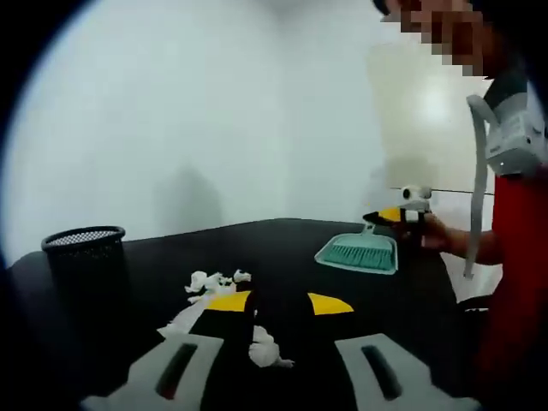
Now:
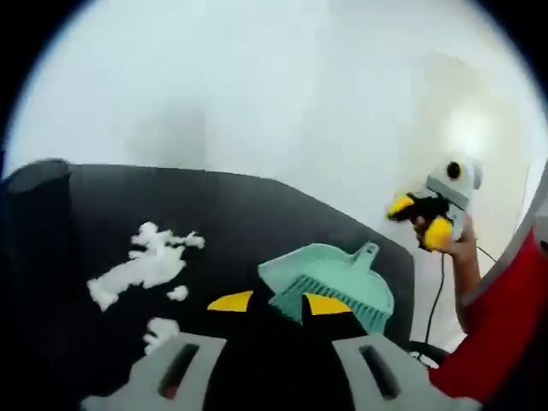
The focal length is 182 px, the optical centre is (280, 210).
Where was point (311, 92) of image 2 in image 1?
[285, 126]
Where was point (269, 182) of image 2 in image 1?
[278, 219]
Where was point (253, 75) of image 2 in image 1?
[231, 127]
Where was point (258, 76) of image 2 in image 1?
[236, 127]
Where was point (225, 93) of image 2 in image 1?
[213, 151]
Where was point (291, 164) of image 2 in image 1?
[291, 197]
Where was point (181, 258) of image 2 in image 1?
[237, 290]
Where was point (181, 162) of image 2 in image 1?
[193, 223]
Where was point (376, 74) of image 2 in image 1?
[333, 86]
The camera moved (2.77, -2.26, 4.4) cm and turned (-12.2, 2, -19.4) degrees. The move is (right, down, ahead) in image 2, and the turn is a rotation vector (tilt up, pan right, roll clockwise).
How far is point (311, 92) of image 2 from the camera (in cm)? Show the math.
Same point in image 1: (285, 126)
Lens distortion: too large to triangulate
Estimated depth ≈ 76.7 cm
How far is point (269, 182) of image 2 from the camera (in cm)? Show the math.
Same point in image 1: (278, 219)
Lens distortion: small
Without the rotation = (278, 219) rotated by (12.2, -2, 19.4) degrees = (275, 178)
Disparity in x = 275 - 269 = 6 px, too small to triangulate
Estimated depth ≈ 77.9 cm
